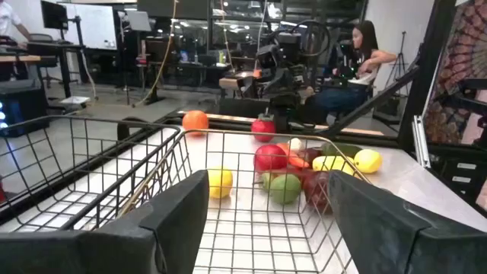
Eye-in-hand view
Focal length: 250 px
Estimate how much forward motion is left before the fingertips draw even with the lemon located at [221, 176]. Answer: 10.7 inches.
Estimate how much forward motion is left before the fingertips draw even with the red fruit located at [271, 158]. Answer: 12.0 inches.
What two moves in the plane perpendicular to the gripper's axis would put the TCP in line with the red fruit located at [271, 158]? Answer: 1.3 inches to the right, 5.0 inches down.
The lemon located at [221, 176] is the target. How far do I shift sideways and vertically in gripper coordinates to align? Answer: 2.1 inches to the left, 5.7 inches down.
